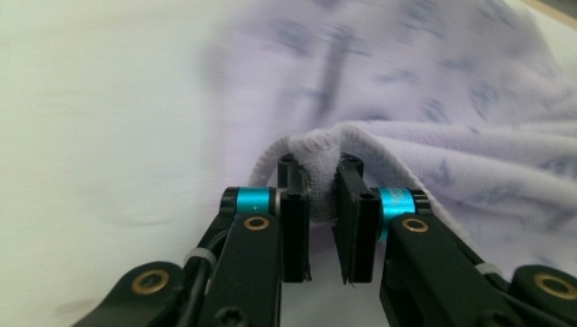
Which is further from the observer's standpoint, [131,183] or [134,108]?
[134,108]

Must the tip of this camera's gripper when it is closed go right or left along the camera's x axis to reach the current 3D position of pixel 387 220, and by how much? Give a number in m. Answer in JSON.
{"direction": "right", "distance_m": 0.017}

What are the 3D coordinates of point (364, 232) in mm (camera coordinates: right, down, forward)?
(20, 18, 79)

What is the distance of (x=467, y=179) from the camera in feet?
0.527

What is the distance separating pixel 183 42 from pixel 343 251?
0.597ft

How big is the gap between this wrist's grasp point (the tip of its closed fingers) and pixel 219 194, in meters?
0.050

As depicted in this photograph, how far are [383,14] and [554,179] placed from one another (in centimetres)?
18.0

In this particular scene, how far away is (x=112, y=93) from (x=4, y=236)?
8.6 centimetres

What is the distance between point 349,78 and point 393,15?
0.103m

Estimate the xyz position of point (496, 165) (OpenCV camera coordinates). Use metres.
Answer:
(0.119, 0.001, 0.168)

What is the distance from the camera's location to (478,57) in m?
0.245

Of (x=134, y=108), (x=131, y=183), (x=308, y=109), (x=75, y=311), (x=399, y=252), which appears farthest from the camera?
(x=308, y=109)

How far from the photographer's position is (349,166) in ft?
0.337

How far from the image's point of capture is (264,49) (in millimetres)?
211

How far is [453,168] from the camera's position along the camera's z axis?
0.515 ft

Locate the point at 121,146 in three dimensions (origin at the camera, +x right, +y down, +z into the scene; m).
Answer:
(-0.083, -0.009, 0.147)

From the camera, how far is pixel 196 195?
0.137m

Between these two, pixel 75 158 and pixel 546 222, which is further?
pixel 546 222

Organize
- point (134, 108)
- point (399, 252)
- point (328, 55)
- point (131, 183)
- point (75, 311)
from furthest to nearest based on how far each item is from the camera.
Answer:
point (328, 55), point (134, 108), point (131, 183), point (75, 311), point (399, 252)

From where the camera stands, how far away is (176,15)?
0.221 metres

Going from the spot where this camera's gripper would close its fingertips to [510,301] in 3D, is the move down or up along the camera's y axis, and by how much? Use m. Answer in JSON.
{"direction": "down", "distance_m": 0.018}

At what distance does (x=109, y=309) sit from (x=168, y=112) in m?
0.131

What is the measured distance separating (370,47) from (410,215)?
189 millimetres

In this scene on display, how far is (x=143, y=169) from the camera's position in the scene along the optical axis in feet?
0.464

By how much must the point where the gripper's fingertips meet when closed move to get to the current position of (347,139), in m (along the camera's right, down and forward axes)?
(0.014, -0.017, 0.007)

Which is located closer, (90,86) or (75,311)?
(75,311)

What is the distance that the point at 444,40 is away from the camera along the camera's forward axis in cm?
25.4
